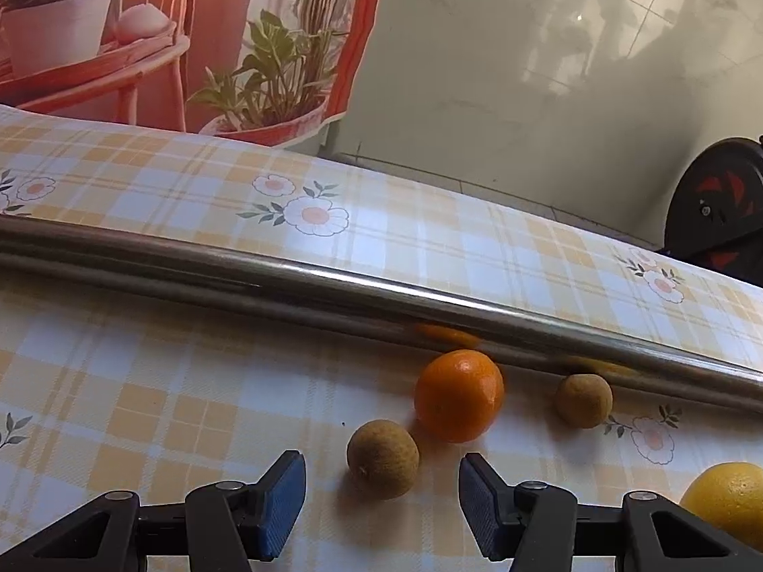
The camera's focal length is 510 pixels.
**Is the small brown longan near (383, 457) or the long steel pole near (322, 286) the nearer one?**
small brown longan

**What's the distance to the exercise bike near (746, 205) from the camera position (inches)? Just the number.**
36.1

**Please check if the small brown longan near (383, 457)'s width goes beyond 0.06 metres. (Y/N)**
N

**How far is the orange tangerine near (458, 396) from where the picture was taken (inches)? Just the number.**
7.3

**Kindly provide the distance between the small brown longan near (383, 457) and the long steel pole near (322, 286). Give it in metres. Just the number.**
0.079

